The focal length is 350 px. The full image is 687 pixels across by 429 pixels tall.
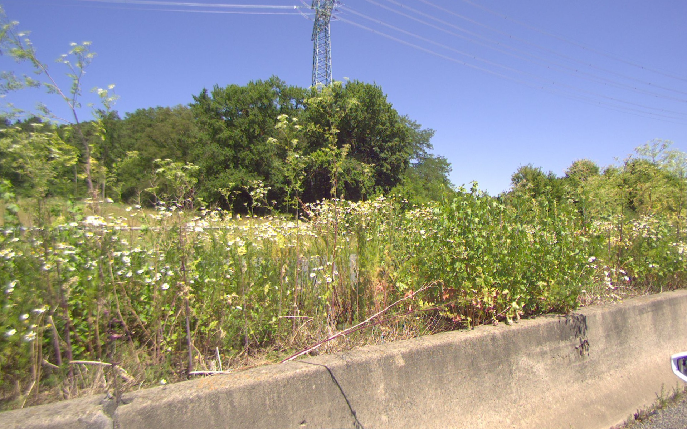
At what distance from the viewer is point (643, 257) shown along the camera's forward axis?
4214 mm

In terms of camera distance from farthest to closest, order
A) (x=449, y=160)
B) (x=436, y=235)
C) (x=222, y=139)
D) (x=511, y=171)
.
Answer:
(x=449, y=160), (x=511, y=171), (x=222, y=139), (x=436, y=235)

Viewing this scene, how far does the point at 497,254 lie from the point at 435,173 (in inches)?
2318

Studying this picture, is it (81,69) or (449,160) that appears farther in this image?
(449,160)

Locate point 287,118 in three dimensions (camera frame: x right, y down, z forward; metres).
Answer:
(-0.34, -0.55, 2.07)

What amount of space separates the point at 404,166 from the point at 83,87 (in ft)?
188

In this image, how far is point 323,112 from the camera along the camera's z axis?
197 cm

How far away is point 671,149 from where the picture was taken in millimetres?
4437

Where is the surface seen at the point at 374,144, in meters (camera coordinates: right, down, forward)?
(3.93, -9.66, 49.17)

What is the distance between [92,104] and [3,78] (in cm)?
55

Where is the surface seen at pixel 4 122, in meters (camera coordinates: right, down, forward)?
(-1.99, -0.53, 2.05)

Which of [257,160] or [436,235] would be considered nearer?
[436,235]

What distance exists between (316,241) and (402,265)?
67.7 inches

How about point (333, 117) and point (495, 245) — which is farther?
point (495, 245)

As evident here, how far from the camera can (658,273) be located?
405 cm

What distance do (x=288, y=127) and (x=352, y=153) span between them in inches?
1794

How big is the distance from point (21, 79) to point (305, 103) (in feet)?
5.34

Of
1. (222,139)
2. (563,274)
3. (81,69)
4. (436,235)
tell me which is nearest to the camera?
(81,69)

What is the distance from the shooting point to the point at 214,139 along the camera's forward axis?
43.2 metres

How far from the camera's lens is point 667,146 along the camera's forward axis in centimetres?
450

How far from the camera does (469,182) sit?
2.33 metres

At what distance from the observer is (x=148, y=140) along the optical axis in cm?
5411

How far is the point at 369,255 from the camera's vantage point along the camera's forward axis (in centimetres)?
266
